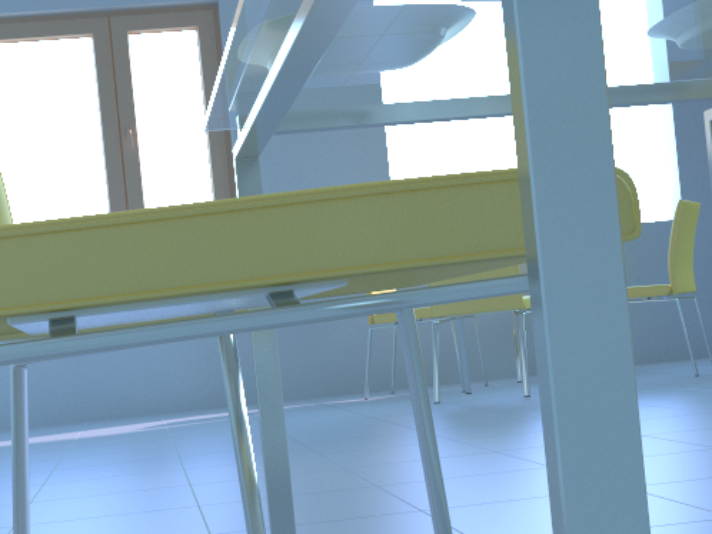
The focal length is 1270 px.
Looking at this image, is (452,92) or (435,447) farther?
(452,92)

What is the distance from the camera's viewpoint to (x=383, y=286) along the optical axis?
2.94ft

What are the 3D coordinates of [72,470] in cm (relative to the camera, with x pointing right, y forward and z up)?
(-78, 343, -56)

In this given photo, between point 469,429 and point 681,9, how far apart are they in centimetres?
247

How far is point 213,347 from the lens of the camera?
6.09 meters

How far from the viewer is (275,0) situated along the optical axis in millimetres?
1032

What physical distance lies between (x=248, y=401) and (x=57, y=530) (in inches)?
152

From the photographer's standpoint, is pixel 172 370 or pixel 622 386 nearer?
pixel 622 386

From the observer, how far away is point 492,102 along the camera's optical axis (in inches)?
62.0

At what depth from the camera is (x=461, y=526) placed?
6.23ft

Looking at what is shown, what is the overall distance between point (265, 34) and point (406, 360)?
0.33 meters

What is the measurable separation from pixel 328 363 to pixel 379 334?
0.29 metres

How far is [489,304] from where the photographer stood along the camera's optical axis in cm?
484

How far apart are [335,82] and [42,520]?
53.5 inches

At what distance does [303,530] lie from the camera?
6.53 feet

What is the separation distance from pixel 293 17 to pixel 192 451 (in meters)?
2.73

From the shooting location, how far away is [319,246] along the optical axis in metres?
0.62

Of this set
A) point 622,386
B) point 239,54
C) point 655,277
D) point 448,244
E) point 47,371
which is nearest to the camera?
point 622,386

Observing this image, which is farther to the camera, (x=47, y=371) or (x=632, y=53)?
(x=47, y=371)

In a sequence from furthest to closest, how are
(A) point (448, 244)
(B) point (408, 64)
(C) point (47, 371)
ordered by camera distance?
1. (C) point (47, 371)
2. (B) point (408, 64)
3. (A) point (448, 244)

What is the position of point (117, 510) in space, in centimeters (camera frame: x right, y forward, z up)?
(-47, 245, -48)

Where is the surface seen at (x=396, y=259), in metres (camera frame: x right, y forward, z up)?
(0.02, 0.62, 0.00)

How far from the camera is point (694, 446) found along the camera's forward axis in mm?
2677
